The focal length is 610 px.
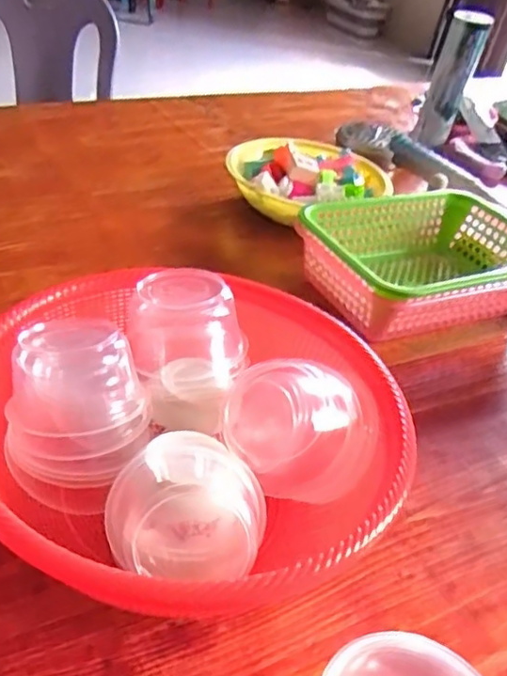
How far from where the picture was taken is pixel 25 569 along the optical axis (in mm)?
448

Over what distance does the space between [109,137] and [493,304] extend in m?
0.765

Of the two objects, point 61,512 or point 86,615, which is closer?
point 86,615

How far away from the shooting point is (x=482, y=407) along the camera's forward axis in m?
0.717

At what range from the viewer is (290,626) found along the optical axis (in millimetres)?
450

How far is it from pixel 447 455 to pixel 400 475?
0.217 meters

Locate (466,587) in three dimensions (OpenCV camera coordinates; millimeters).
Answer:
(176, 211, 510)

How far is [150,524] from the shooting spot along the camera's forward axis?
0.417 m

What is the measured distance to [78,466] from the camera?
45.4cm

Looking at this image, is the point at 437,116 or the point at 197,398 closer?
the point at 197,398

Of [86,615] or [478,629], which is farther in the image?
[478,629]

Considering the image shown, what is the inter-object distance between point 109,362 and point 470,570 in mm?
354

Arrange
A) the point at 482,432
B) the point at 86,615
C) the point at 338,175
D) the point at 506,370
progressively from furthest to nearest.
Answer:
1. the point at 338,175
2. the point at 506,370
3. the point at 482,432
4. the point at 86,615

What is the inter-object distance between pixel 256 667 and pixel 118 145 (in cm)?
101.3

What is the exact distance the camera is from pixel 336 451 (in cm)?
49.4

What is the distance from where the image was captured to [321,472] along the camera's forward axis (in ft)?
1.614

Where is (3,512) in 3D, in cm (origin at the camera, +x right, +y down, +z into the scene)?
(-15.5, 10.8, 35.0)

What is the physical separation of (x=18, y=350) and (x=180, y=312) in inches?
5.48

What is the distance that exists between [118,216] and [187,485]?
623 mm

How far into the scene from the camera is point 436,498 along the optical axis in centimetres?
58.6

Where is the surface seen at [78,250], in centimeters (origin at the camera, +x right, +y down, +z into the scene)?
(-24.7, -11.6, 85.2)

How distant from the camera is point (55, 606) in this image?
42.8 cm

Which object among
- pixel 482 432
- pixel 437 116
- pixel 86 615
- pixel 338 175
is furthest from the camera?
pixel 437 116
